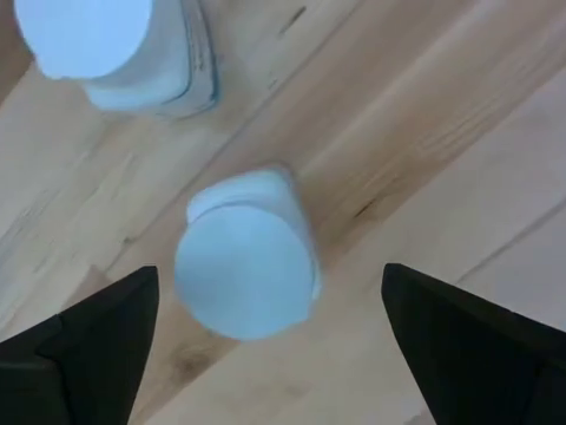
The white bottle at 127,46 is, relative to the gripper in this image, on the left.
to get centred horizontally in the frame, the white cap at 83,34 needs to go right.
